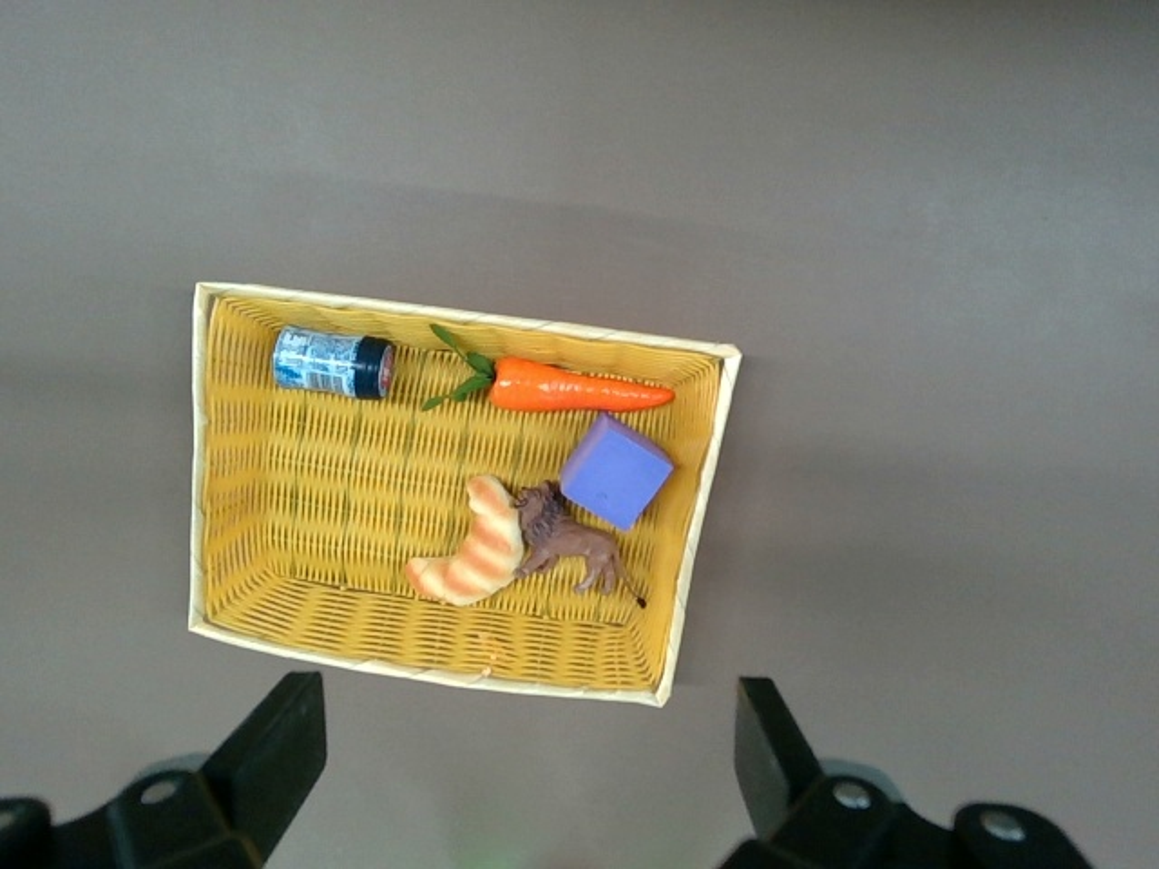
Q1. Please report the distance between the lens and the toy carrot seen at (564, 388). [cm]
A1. 54.1 centimetres

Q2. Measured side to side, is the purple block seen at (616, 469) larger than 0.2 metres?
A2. No

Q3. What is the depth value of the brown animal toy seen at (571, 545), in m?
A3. 0.574 metres

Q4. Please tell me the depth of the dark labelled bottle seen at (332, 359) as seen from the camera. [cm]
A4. 51.7 centimetres

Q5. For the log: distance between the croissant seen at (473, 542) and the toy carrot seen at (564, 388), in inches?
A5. 5.8 inches

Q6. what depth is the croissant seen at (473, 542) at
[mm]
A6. 572 millimetres

